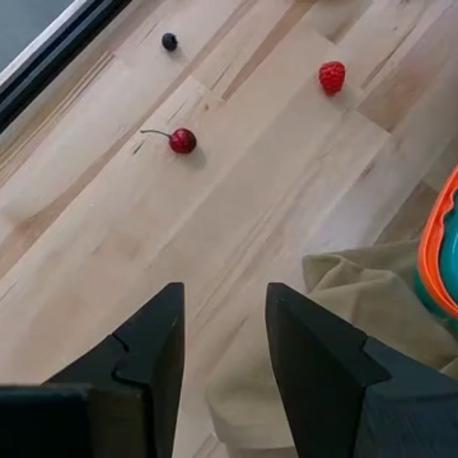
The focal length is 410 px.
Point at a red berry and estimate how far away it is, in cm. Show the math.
Pixel: (332, 70)
Edges: (332, 61), (332, 94)
Apparent size = 94 - 61 = 33 px
Physical size ≈ 2.8 cm
Distance = focal length * physical size / apparent size = 410 * 2.8 / 33 = 34.8 cm
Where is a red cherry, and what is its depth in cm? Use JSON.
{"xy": [182, 139], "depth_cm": 35.2}
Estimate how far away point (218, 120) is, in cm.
37.1
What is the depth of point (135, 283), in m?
0.34
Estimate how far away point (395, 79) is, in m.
0.38
